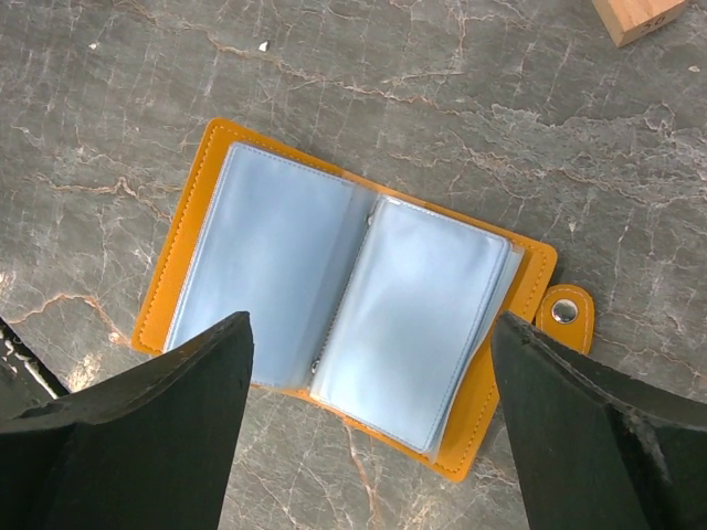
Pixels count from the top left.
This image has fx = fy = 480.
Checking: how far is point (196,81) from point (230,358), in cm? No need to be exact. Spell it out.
eighteen centimetres
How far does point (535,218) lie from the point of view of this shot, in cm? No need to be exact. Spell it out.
twenty centimetres
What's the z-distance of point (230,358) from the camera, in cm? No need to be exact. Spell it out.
thirteen centimetres
